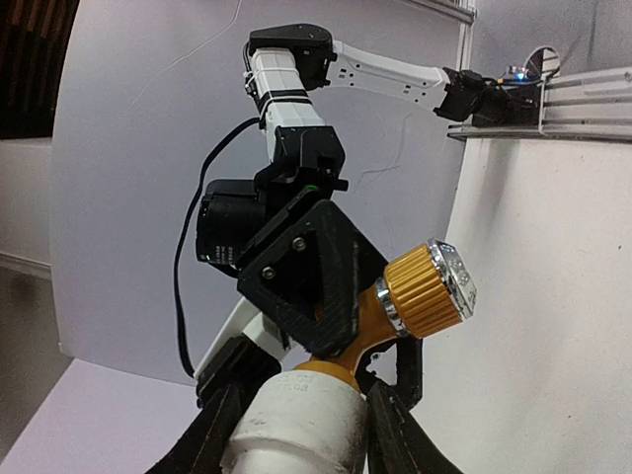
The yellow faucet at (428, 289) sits 13.2 cm from the camera.
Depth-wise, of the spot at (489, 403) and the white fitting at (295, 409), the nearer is the white fitting at (295, 409).
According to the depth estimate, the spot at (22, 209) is 114.9 cm from the camera.
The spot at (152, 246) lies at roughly 71.8 cm from the camera.
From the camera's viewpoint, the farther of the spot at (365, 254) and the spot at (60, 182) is the spot at (60, 182).
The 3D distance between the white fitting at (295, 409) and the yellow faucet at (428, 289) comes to 7.9 cm.
